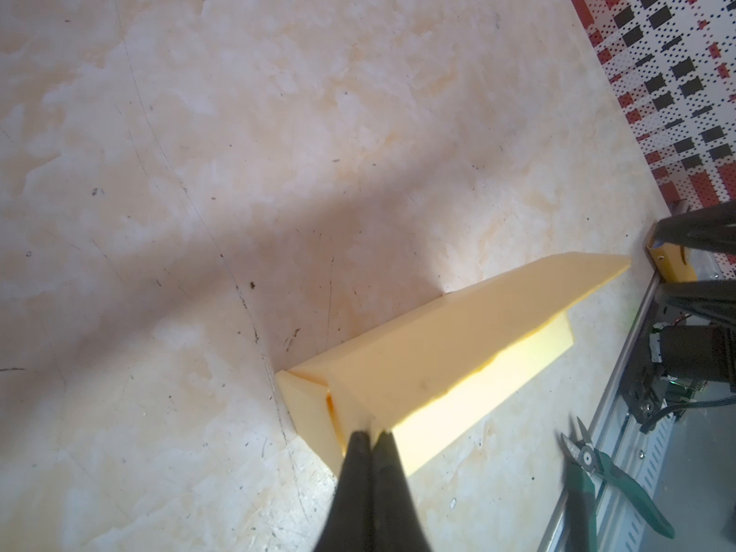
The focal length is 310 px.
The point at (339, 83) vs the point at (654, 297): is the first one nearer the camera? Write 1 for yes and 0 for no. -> 1
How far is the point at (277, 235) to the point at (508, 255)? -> 0.230 meters
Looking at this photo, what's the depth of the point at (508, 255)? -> 0.318 meters
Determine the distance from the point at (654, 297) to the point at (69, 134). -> 0.649 meters
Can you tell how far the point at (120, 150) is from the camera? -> 0.180 meters
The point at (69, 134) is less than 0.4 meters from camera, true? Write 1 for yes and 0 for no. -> 1
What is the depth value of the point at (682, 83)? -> 0.471 meters
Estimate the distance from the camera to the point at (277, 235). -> 0.214 meters
